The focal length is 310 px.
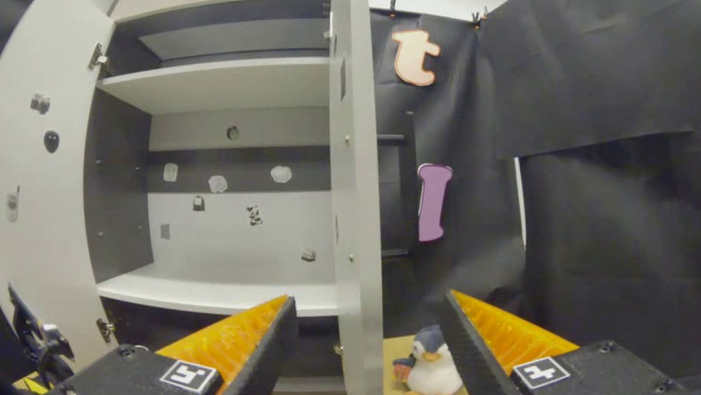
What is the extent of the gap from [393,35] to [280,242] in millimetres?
956

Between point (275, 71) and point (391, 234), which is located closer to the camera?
point (275, 71)

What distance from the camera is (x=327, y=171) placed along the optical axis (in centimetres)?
70.0

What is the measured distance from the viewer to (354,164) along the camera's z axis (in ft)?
0.647

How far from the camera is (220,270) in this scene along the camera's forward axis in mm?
681

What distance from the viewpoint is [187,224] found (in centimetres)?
66.8

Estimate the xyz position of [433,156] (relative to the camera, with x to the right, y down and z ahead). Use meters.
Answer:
(0.295, -0.163, 1.030)

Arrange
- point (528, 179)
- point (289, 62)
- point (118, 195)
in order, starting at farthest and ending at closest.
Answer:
point (528, 179) > point (118, 195) > point (289, 62)

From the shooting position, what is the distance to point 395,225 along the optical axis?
1.048 metres

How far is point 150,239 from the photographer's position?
65.0 cm

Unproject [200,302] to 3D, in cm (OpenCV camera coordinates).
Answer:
(-27.3, 22.1, 47.0)

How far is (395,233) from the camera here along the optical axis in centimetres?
105.2

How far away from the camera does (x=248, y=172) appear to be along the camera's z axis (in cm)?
68.0

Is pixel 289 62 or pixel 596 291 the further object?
pixel 596 291

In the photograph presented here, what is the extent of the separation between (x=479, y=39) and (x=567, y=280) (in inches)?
42.92

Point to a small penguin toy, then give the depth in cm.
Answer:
[432,379], 56.1 cm

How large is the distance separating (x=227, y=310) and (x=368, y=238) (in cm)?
41.1

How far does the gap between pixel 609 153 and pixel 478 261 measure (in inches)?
26.38
